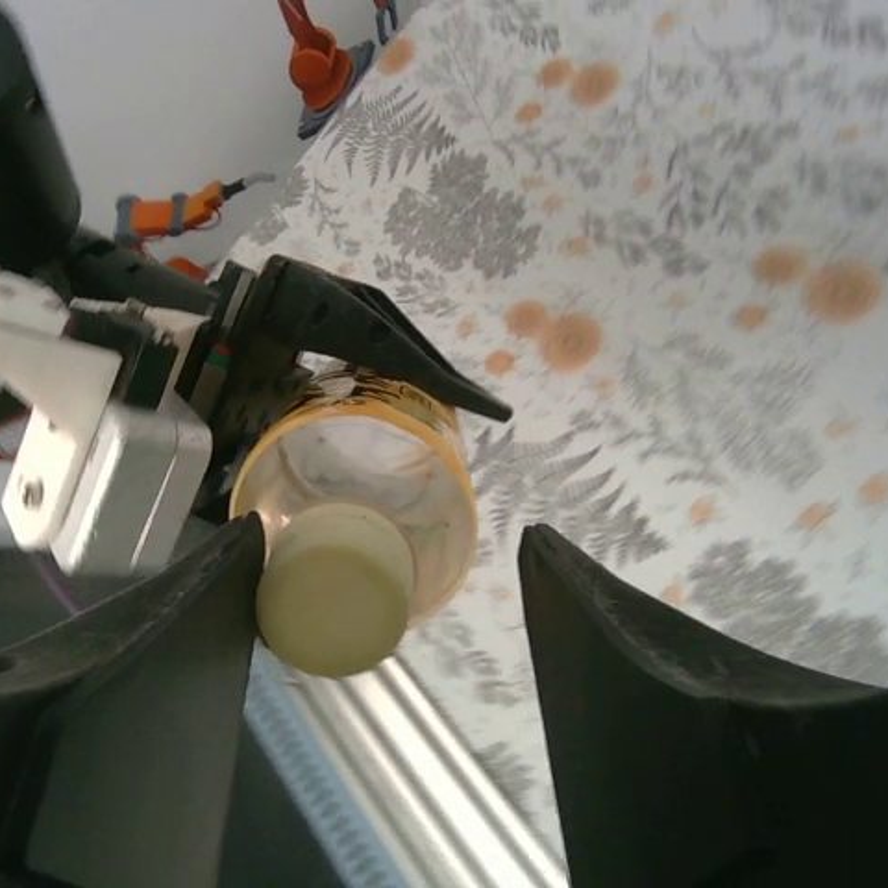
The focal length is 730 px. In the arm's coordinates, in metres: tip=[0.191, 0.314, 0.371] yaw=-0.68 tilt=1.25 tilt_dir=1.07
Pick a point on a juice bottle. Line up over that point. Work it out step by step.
Juice bottle: at (393, 465)
Spot straight below the gripper: (391, 534)
Gap right in the image ≈ -0.009 m
Gap up in the image ≈ 0.021 m
Image right, in the arm's axes = (cos(yaw), sin(yaw)) = (cos(-0.68), sin(-0.68)) = (0.778, -0.629)
Image up, in the arm's axes = (-sin(yaw), cos(yaw)) = (0.629, 0.778)
Move = gap right · image right + gap up · image up = -0.009 · (0.778, -0.629) + 0.021 · (0.629, 0.778) = (0.006, 0.022) m
Goal = tip + move = (0.191, 0.314) + (0.006, 0.022) = (0.197, 0.336) m
Distance to move = √(0.006² + 0.022²) = 0.023 m
Lined up before the move (within 0.02 m)? 0.023 ≥ 0.02, so no
